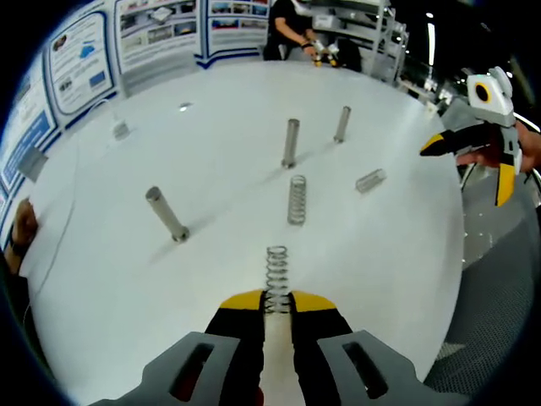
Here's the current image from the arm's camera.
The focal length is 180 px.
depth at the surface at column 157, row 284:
115 mm.
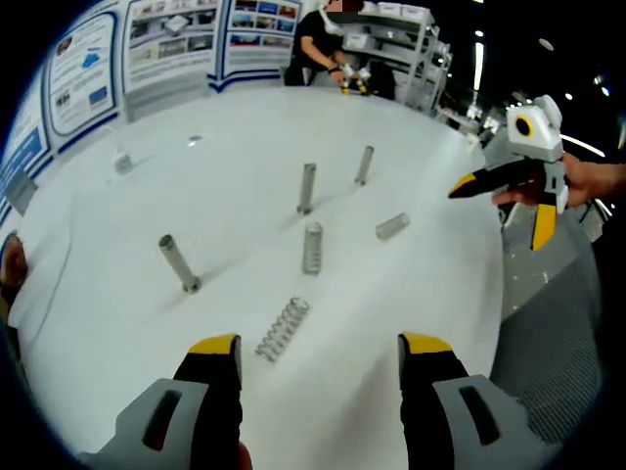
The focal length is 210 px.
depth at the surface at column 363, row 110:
727 mm.
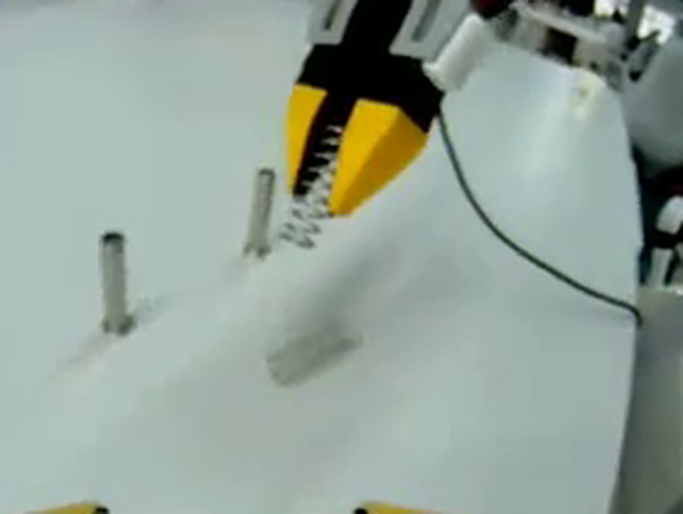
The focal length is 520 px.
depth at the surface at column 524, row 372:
300 mm.
